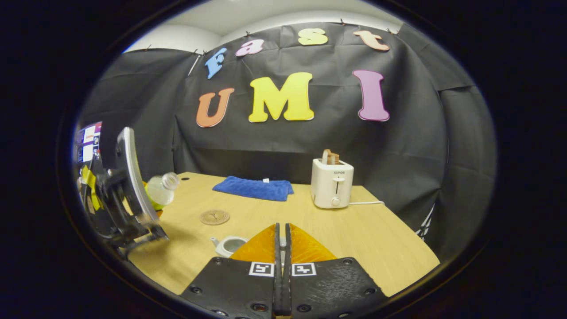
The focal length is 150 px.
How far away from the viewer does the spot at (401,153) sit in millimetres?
525 millimetres

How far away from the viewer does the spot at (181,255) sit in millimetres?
200 millimetres

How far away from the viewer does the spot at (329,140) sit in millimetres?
651 millimetres

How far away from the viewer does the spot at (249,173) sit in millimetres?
848 millimetres

